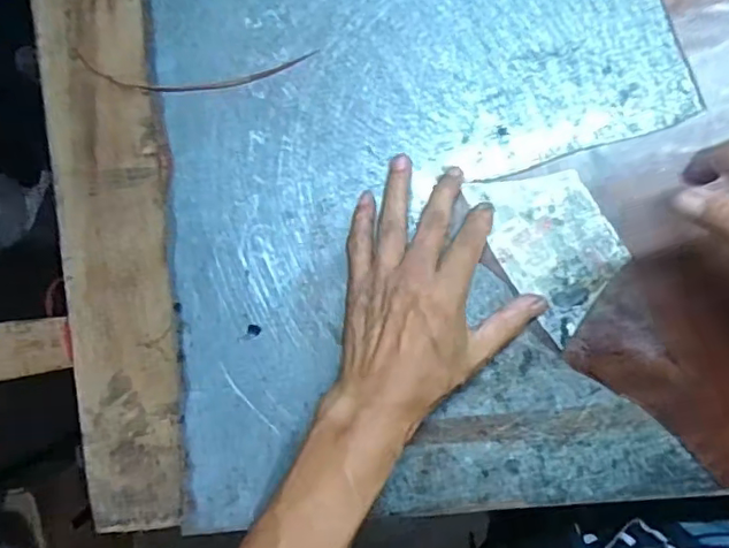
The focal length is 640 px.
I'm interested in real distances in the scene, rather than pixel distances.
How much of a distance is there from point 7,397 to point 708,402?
1.137 metres

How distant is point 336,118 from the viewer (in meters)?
0.451

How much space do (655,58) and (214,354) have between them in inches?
14.06

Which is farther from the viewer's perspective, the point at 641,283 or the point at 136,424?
the point at 136,424

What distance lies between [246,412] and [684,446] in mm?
288

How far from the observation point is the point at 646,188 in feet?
1.373

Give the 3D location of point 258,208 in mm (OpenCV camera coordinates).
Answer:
(-76, -46, 455)

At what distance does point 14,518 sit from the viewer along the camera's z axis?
1130 millimetres

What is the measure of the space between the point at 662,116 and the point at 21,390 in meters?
1.153

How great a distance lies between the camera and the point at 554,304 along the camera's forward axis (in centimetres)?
42.0

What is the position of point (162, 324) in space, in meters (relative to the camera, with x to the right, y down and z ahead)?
(-0.148, 0.037, 0.468)

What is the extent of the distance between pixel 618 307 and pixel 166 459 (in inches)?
12.97

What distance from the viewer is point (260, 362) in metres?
0.450

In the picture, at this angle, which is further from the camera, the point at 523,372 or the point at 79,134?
the point at 79,134

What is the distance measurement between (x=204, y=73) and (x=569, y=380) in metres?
0.331

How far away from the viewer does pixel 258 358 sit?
17.71 inches

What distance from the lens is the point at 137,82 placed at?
47.6cm

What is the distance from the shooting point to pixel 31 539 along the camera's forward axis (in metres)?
1.149

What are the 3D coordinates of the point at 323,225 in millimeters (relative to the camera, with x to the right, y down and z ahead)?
(-29, -34, 448)

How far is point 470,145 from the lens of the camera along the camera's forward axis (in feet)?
1.429
